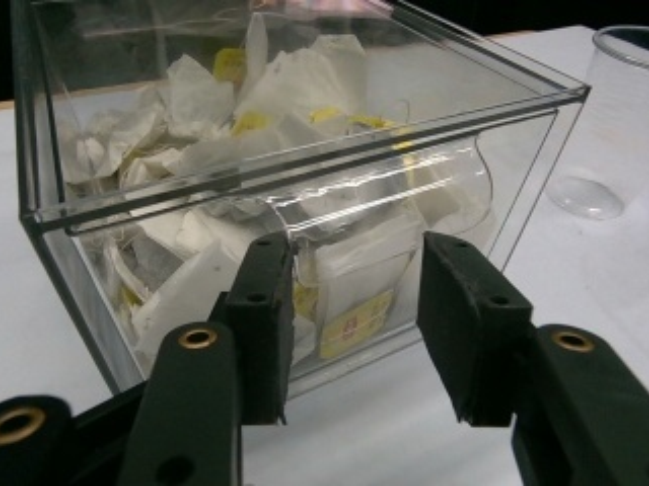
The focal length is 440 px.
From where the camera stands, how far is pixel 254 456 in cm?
16.0

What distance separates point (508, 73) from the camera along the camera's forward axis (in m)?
0.152

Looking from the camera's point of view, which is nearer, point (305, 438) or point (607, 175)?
point (305, 438)

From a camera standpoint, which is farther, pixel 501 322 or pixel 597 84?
pixel 597 84

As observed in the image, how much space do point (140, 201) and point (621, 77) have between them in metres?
0.247

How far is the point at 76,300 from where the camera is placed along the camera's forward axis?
0.304 feet

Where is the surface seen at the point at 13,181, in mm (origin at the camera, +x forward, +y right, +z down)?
(266, -193, -38)

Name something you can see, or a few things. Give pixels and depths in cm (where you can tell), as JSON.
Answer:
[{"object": "cup", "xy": [645, 104], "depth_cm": 22.2}, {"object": "clear box", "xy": [47, 165]}]

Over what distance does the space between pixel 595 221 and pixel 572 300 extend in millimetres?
77

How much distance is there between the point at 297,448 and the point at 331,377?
3.1 centimetres

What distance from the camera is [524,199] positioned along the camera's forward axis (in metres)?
0.161

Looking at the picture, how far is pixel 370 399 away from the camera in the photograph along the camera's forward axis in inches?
7.04

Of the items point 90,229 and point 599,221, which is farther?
point 599,221

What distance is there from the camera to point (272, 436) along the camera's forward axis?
0.165 m

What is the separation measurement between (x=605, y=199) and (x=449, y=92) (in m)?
0.154

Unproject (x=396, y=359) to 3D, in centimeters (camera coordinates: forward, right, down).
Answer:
(19.3, 3.1, 5.1)

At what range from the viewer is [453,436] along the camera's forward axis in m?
0.170

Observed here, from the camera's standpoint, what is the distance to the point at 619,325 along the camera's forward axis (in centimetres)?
21.5
